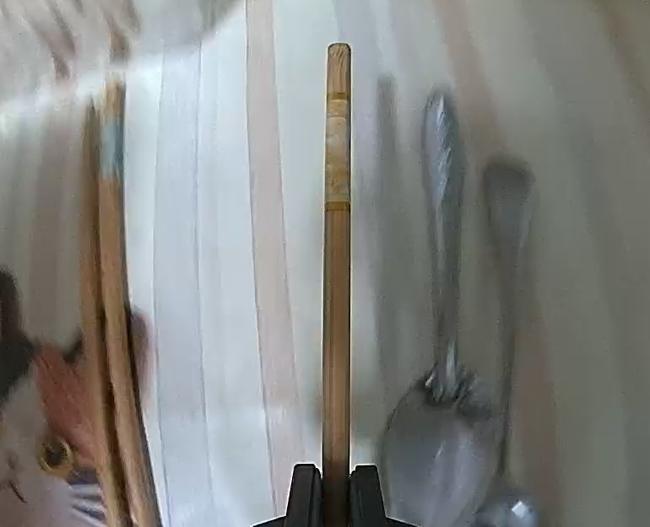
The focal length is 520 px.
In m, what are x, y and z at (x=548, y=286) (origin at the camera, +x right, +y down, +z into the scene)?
(0.077, 0.006, 0.169)

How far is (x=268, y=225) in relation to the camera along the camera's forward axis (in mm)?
183

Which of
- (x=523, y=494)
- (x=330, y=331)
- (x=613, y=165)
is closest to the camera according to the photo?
(x=330, y=331)

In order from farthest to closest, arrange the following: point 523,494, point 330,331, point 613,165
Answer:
point 613,165 > point 523,494 > point 330,331

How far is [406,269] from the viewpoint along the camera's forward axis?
174 mm

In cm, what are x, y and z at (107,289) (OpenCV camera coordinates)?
(-8.0, 0.8, 18.1)

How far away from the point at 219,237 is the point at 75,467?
0.10 metres

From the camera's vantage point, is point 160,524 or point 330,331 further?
point 160,524

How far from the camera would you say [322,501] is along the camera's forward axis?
0.363 ft

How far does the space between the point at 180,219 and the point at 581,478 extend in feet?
0.55

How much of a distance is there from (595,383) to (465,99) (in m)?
0.12

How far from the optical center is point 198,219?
0.19m

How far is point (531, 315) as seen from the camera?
16.6cm

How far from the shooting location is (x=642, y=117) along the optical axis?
0.19m

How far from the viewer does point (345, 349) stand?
0.12m

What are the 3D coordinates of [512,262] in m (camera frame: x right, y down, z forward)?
(0.064, -0.002, 0.172)

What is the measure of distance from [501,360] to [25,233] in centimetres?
19.0

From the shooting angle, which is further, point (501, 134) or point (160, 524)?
point (501, 134)

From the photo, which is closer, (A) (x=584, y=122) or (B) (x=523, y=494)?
(B) (x=523, y=494)

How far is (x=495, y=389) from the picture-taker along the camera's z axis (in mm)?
160

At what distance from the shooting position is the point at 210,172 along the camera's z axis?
0.628ft

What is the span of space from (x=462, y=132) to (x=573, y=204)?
49 millimetres

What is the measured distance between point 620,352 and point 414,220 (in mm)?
87
